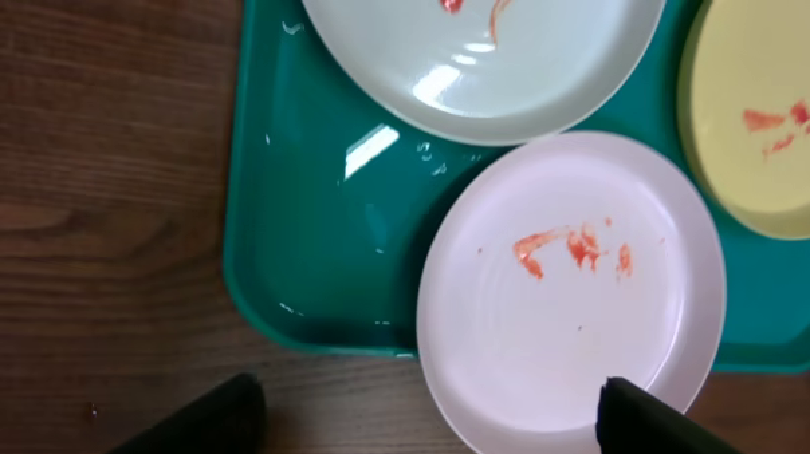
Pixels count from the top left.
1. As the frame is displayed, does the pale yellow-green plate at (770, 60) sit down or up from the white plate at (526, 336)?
up
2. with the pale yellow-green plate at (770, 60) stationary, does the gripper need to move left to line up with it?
nope
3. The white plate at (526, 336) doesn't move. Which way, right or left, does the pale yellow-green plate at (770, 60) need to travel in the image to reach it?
left
